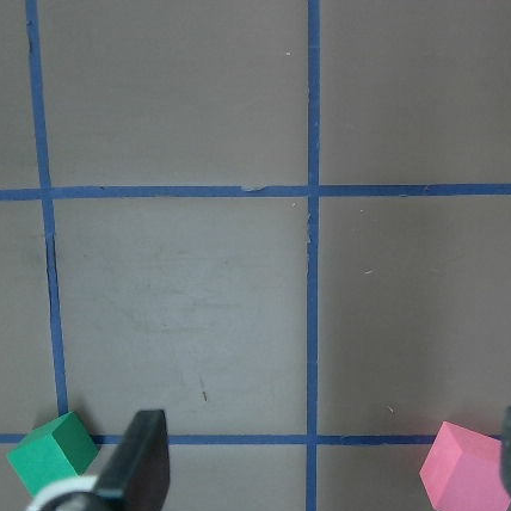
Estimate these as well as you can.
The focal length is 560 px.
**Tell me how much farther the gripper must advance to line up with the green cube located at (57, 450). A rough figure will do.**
Approximately 11 in

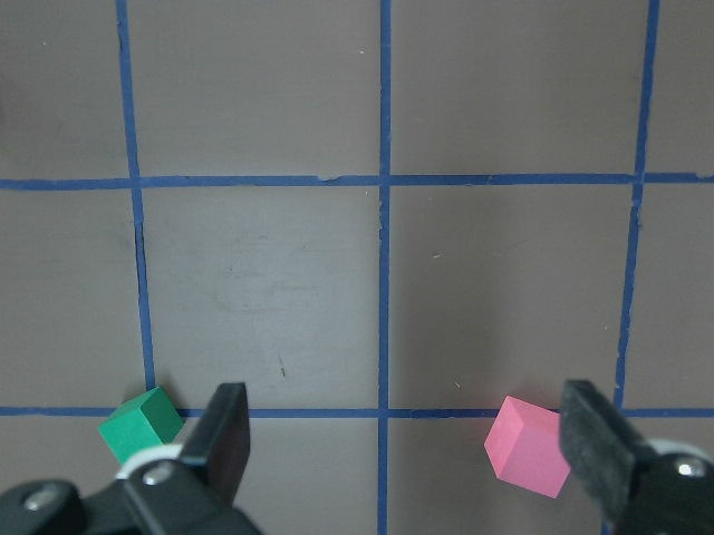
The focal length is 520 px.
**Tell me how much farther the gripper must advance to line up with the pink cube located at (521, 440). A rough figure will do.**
Approximately 11 in

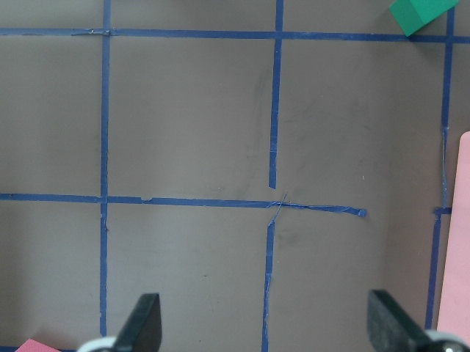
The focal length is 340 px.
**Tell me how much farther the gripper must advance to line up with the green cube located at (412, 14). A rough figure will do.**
Approximately 12 in

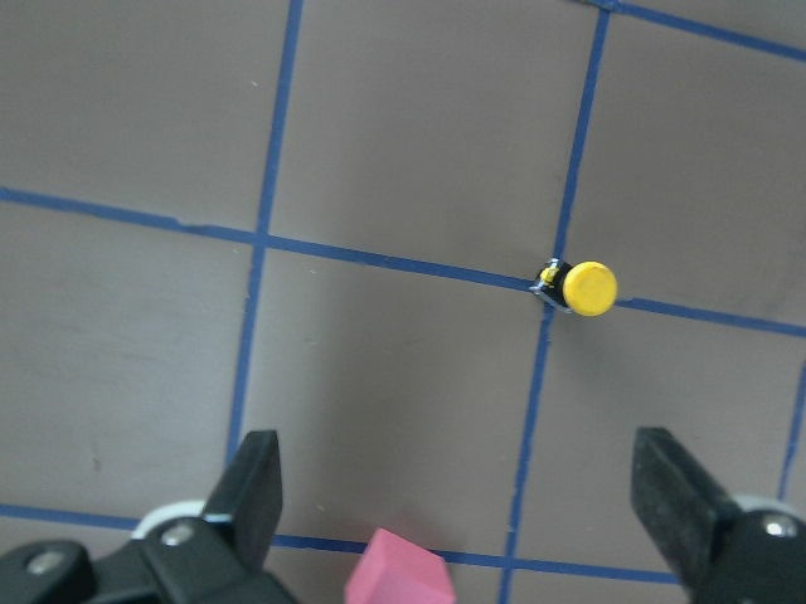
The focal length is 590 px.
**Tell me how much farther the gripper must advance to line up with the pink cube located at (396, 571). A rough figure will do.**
Approximately 9 in

